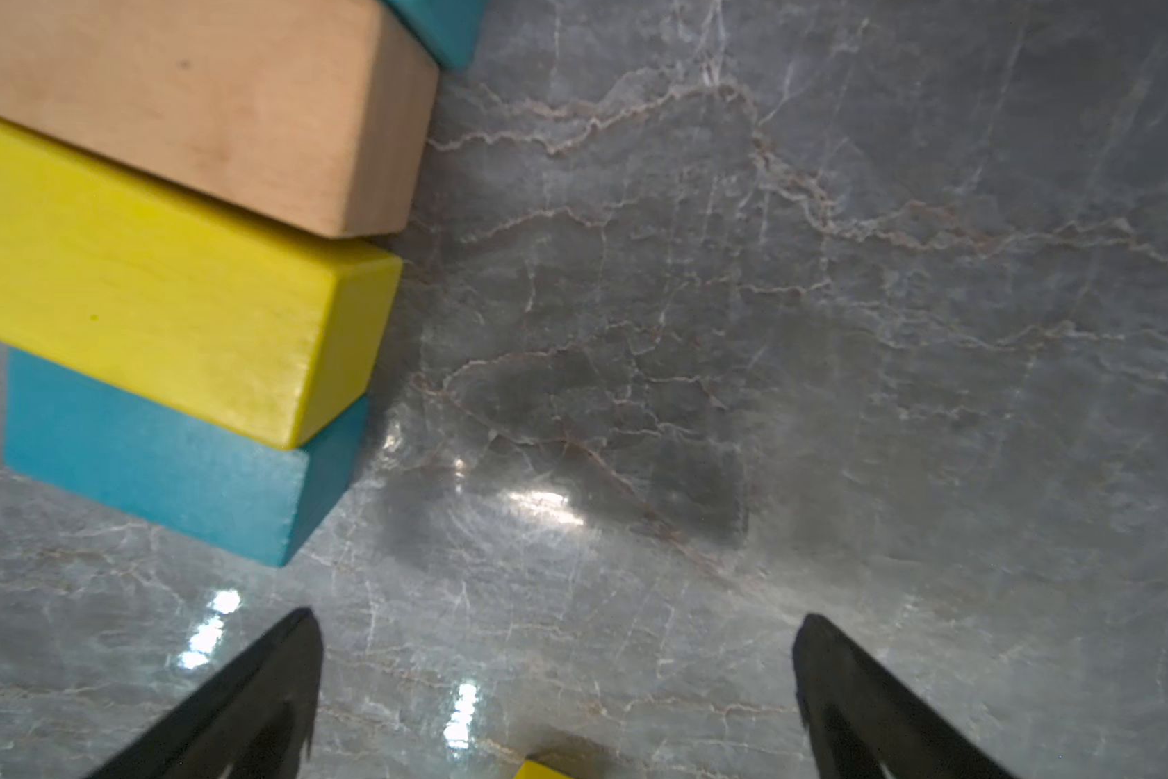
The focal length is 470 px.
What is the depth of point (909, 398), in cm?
10.3
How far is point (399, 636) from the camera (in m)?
0.122
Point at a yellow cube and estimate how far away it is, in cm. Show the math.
Pixel: (142, 283)
Edges: (90, 376), (158, 178)
Apparent size = √((158 − 90)² + (376 − 178)²) = 209 px
Actual size ≈ 3.1 cm
Depth = focal length × actual size / apparent size = 470 × 3.1 / 209 = 7.0 cm
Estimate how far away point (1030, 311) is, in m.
0.098
